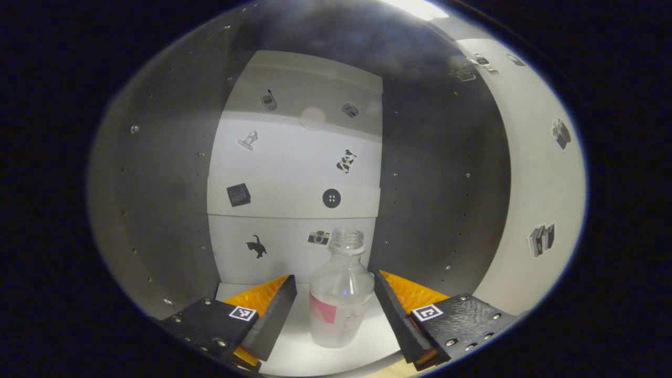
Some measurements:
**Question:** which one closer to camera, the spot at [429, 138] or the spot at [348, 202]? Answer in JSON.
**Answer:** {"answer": "spot at [429, 138]"}

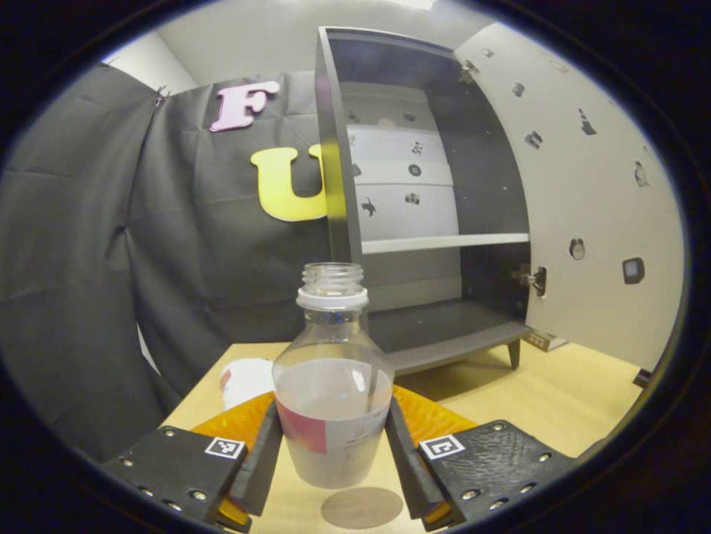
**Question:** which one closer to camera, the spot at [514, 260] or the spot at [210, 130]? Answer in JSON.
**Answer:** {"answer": "spot at [514, 260]"}

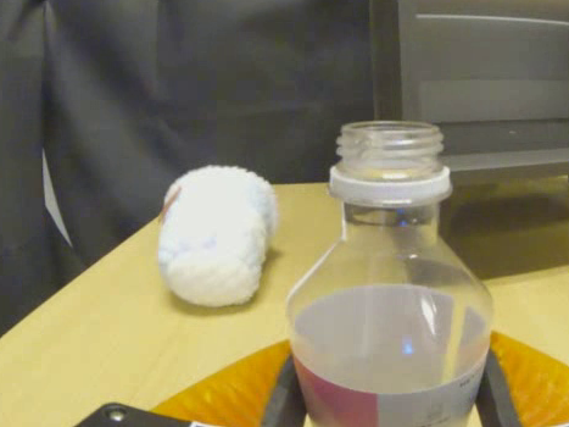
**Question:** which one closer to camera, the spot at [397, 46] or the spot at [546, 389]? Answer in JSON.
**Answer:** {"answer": "spot at [546, 389]"}

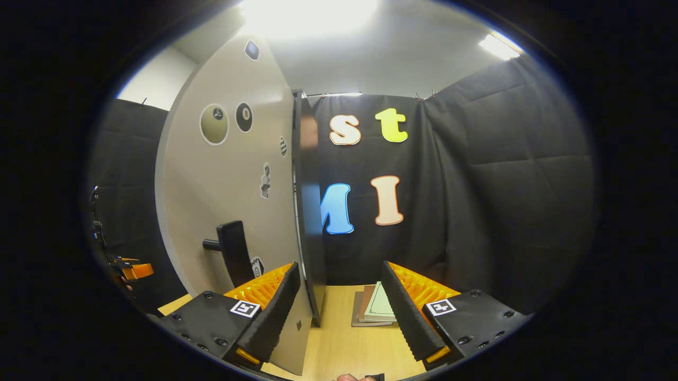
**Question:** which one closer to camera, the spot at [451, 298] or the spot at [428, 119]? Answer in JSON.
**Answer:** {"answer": "spot at [451, 298]"}

